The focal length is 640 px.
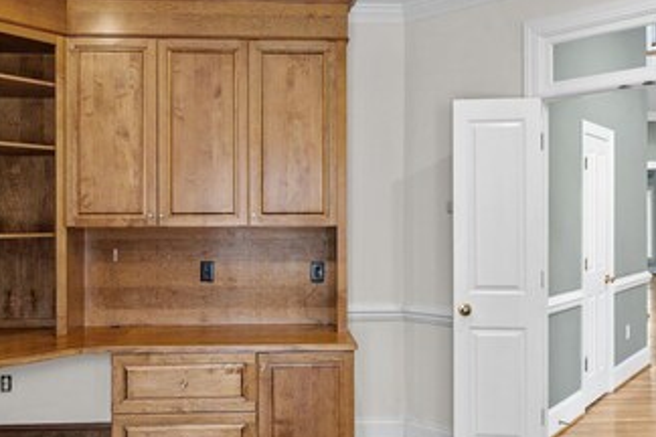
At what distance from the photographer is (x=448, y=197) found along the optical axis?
381 centimetres

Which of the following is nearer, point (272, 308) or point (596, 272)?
point (272, 308)

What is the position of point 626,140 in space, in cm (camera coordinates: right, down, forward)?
(261, -68, 568)

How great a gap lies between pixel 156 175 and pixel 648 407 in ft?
12.8

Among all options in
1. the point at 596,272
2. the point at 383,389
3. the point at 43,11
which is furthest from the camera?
the point at 596,272

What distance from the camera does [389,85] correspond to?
4013mm

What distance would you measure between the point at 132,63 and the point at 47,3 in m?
0.52

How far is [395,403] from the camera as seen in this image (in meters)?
4.02

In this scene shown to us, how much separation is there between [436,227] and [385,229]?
1.06 ft

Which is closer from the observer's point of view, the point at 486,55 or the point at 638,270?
the point at 486,55

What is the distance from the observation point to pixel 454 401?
3.51m

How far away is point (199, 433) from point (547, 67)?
8.74 feet

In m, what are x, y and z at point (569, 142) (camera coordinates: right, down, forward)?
(1.69, -0.53, 4.53)

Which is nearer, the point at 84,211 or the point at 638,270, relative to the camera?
the point at 84,211

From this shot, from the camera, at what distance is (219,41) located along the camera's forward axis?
3549 millimetres

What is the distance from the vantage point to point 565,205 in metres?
4.44

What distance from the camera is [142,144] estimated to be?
3.50 meters

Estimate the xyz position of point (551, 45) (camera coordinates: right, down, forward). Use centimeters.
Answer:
(120, -93, 349)

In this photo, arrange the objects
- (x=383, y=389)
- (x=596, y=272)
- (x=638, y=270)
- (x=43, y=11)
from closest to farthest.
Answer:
(x=43, y=11) < (x=383, y=389) < (x=596, y=272) < (x=638, y=270)

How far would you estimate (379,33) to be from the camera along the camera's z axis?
4007 millimetres

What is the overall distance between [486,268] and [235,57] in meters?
1.78

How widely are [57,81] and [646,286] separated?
5.53 m

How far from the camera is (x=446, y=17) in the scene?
3828 millimetres
